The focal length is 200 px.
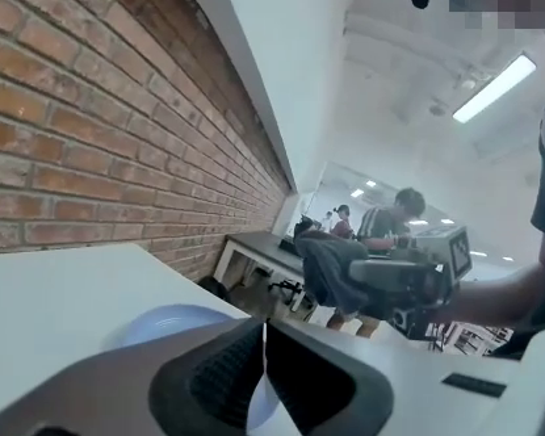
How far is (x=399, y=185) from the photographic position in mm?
2868

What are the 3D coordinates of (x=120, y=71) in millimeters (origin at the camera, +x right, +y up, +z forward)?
(-326, 325, 308)

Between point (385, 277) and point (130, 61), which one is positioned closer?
point (385, 277)

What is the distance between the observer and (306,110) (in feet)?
4.507

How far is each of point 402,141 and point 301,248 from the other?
136.90 inches

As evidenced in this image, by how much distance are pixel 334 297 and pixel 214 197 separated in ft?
2.808

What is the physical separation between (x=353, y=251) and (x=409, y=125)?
360.8 cm

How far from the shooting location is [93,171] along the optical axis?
356mm

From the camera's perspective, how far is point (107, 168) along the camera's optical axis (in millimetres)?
387

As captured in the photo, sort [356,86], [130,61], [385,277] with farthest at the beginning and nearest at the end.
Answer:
1. [356,86]
2. [130,61]
3. [385,277]

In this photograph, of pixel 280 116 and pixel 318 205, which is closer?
pixel 280 116

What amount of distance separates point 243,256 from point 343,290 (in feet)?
6.452

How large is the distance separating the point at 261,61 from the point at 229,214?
86.7 centimetres

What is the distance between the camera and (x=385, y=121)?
9.218 feet

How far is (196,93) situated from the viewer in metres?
0.559

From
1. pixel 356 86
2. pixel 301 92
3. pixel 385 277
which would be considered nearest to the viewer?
pixel 385 277

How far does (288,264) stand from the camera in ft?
4.144

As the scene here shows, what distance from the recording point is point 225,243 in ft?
4.470

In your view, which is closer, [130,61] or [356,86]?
[130,61]

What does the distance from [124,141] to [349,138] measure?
3.211 m

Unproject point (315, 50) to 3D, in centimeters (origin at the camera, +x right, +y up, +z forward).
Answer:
(27.0, 100.8, 99.0)

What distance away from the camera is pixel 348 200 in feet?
11.077

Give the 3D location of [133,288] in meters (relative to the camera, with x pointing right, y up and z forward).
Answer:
(-0.309, -0.156, 0.371)
